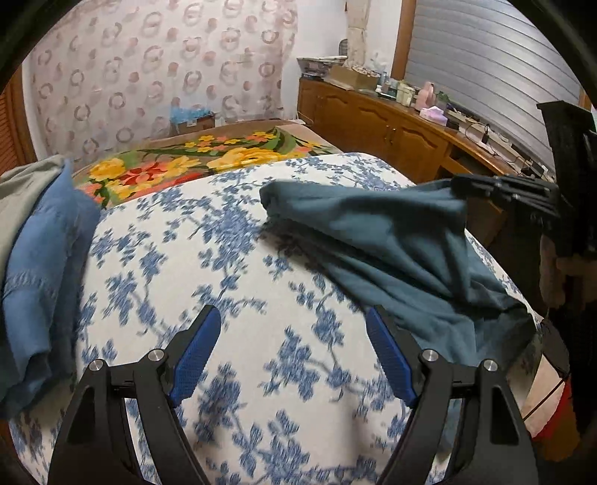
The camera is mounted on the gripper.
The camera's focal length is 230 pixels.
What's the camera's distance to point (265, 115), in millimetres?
About 1759 mm

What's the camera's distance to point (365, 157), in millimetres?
About 381 mm

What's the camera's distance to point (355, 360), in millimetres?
About 154 mm

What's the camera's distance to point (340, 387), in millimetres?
About 140 mm

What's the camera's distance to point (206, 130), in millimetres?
About 1110 mm

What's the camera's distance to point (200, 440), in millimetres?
About 103 mm

